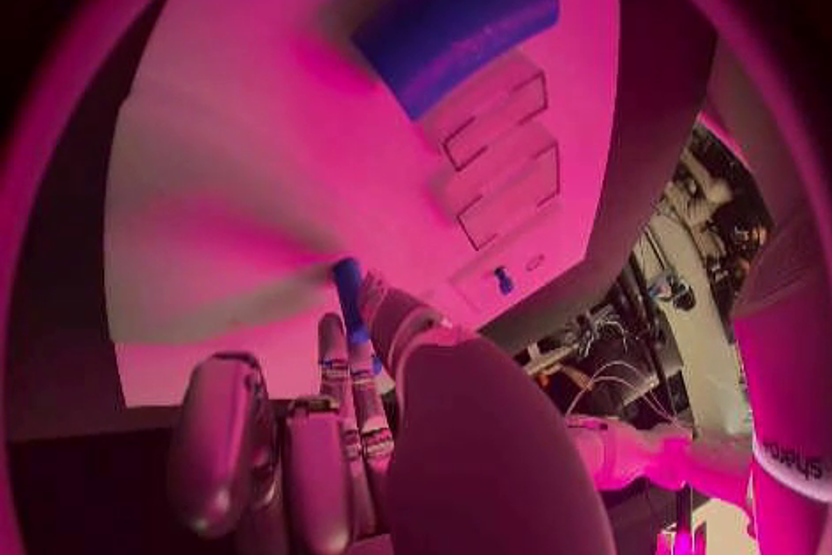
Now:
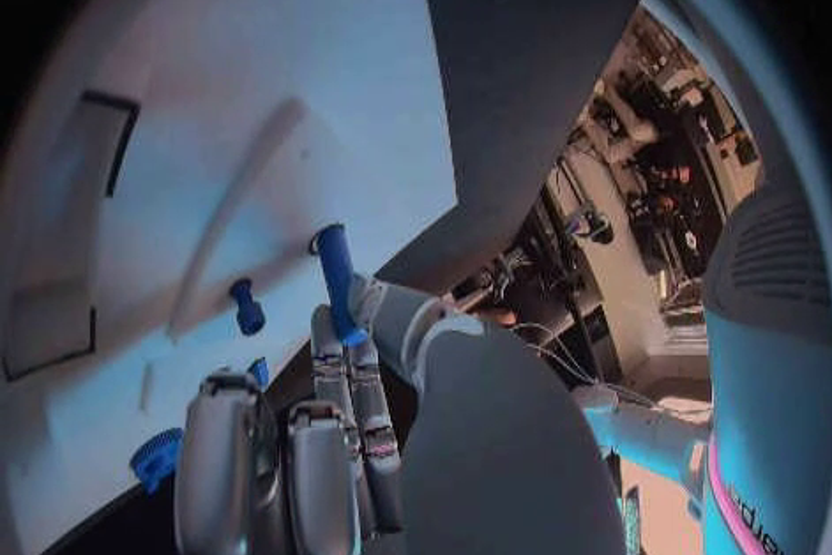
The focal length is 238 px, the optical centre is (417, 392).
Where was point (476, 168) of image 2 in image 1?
[598, 238]
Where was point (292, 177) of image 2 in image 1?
[543, 227]
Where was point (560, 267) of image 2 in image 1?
[644, 320]
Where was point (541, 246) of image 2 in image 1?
[629, 302]
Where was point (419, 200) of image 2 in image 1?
[569, 253]
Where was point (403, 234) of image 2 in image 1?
[555, 272]
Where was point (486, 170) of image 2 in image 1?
[602, 240]
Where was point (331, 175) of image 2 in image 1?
[551, 231]
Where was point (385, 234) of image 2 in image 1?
[549, 269]
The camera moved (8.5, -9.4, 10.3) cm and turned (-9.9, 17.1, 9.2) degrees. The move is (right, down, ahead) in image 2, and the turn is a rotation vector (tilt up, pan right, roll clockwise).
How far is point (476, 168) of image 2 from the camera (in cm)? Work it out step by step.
Same point in image 1: (598, 238)
Lens distortion: too large to triangulate
Depth ≈ 15.3 cm
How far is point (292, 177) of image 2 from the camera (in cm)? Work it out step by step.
Same point in image 1: (543, 227)
Lens distortion: too large to triangulate
Depth ≈ 7.0 cm
